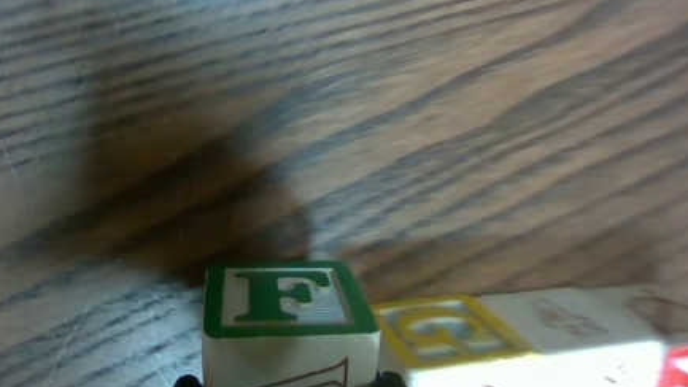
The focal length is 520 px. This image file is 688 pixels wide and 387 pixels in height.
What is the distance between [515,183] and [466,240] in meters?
0.02

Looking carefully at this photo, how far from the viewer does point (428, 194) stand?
0.13 meters

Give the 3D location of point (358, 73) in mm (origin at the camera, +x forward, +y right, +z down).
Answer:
(114, 3, -26)

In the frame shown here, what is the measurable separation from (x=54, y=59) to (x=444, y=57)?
0.08 metres

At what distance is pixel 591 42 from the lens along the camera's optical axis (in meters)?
0.13

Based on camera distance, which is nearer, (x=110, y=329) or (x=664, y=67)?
(x=110, y=329)

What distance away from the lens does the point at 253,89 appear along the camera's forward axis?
0.11 meters

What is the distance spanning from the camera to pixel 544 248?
14.1 cm

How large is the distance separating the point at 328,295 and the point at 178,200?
0.129ft

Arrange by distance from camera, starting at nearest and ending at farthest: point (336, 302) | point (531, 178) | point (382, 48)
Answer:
point (336, 302), point (382, 48), point (531, 178)

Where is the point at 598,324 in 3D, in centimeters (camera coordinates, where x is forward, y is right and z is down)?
(12.7, 5.9, 3.1)

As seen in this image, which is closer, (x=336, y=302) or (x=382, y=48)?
(x=336, y=302)

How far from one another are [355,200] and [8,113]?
0.245 feet

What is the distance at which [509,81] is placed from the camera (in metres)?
0.12

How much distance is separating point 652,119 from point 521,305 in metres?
0.06

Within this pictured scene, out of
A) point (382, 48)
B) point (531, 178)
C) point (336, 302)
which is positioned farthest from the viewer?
point (531, 178)

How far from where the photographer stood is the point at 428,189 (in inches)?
4.98

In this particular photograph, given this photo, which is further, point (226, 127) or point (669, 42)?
point (669, 42)

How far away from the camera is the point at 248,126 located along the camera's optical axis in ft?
0.36

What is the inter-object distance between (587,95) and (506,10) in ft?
0.10

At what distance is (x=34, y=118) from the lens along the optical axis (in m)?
0.10

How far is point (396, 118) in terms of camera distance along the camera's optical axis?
0.391ft

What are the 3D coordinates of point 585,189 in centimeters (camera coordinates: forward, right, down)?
(14.0, 6.1, -0.1)
